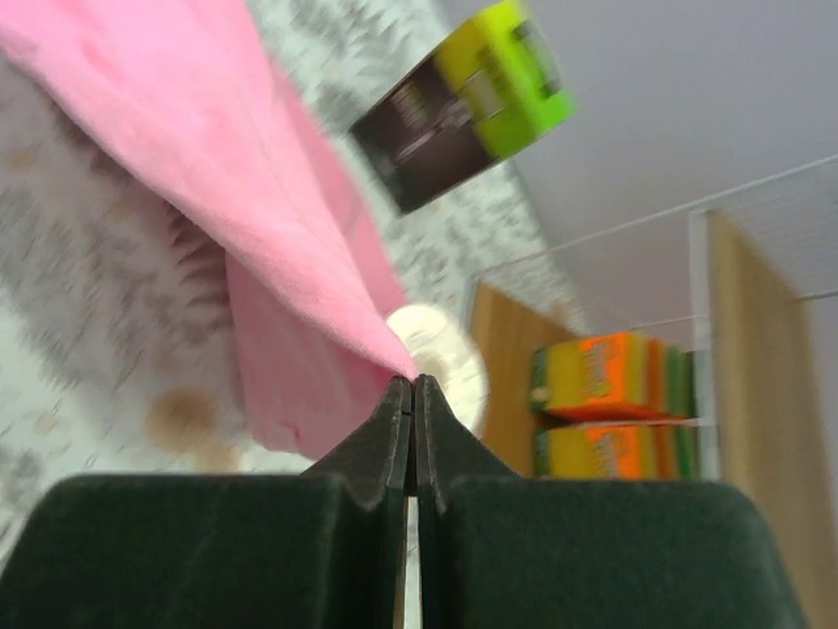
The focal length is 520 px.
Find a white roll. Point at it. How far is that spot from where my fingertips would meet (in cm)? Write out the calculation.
Where the fingertips would meet: pixel (414, 386), depth: about 14.9 cm
White roll: pixel (443, 353), depth: about 37.5 cm
Ahead = object depth - fingertip depth = 37.5 - 14.9 = 22.6 cm
Right of the fingertips: about 1.9 cm
Down from the fingertips: about 0.5 cm
Straight-line distance = sqrt(ahead^2 + right^2 + down^2) = sqrt(22.6^2 + 1.9^2 + 0.5^2) = 22.7 cm
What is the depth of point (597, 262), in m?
0.64
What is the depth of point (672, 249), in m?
0.57
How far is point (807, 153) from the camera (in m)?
0.46
